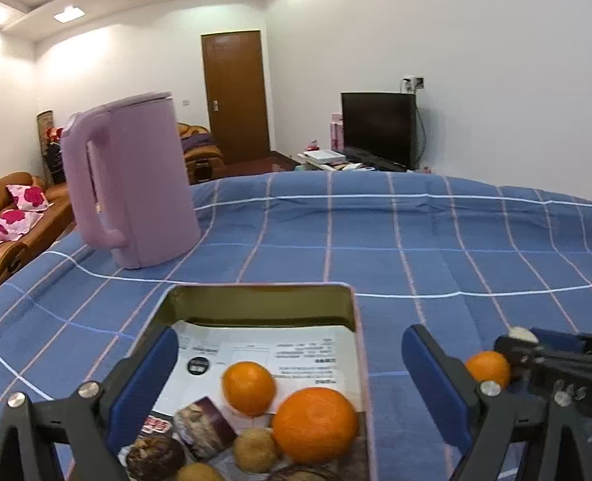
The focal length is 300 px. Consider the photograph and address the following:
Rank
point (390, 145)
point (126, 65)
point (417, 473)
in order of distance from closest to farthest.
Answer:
point (417, 473), point (390, 145), point (126, 65)

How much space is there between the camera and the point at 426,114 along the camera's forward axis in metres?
1.474

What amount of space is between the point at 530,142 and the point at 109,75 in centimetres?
455.1

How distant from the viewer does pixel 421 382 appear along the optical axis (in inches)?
3.46

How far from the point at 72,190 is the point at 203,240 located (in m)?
0.196

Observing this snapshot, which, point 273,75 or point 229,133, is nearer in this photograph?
point 273,75

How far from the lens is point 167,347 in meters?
0.096

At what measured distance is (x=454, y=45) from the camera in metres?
1.092

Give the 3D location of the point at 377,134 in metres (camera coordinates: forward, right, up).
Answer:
(1.738, 0.521, 0.676)

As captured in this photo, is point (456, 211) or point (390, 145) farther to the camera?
point (390, 145)

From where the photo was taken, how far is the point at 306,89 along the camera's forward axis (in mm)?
2910

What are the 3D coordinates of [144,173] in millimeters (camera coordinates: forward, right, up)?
(307, -178, 80)

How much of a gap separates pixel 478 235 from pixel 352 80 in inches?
84.60

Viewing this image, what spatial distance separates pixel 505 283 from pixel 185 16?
464.6 centimetres

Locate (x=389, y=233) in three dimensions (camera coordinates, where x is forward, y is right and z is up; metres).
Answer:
(0.367, 0.122, 0.010)

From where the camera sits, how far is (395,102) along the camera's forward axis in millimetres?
1481

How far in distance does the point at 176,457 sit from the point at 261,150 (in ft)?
14.829

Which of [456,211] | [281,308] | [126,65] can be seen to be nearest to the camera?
[281,308]

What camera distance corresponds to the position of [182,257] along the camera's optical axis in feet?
1.171

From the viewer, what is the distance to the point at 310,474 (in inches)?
4.37

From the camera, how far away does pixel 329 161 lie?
80.98 inches

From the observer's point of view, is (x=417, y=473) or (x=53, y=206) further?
(x=53, y=206)

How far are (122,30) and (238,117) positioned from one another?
2307 mm
